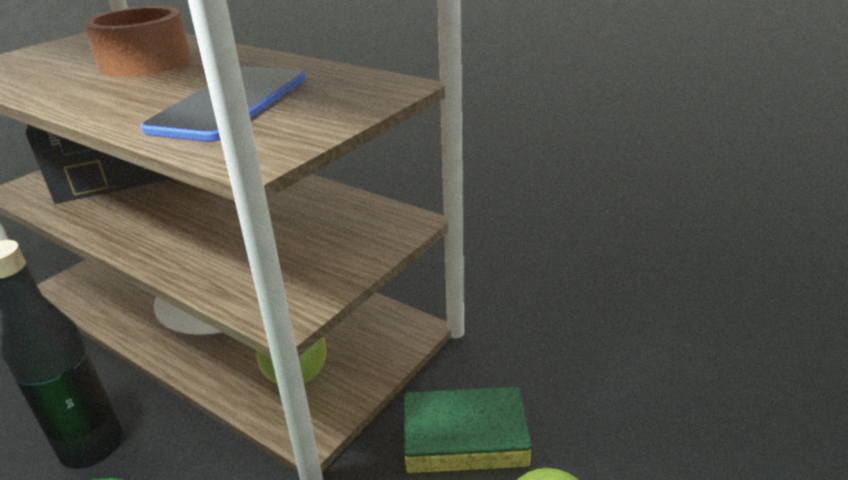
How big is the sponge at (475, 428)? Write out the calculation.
True span ≈ 11.4 cm
Endpoints: (404, 432), (527, 426)
Span in pixels = √((527 − 404)² + (432 − 426)²) = 123 px
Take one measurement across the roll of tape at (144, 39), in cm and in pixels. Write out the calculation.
True span ≈ 9.1 cm
Endpoints: (92, 50), (184, 31)
Span in pixels = √((184 − 92)² + (50 − 31)²) = 94 px
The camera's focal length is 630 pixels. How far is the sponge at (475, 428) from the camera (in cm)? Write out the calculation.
Distance from the camera = focal length × true span ÷ span in pixels = 630 × 11.4 ÷ 123 = 58.4 cm
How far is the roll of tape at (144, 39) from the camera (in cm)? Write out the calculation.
Distance from the camera = focal length × true span ÷ span in pixels = 630 × 9.1 ÷ 94 = 61.0 cm
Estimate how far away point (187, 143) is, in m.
0.491
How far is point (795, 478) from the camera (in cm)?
56.3
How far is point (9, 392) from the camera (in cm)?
69.5
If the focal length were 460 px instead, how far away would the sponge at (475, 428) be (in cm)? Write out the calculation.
Distance from the camera = focal length × true span ÷ span in pixels = 460 × 11.4 ÷ 123 = 42.6 cm
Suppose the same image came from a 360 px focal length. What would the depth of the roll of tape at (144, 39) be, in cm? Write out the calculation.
Distance from the camera = focal length × true span ÷ span in pixels = 360 × 9.1 ÷ 94 = 34.9 cm
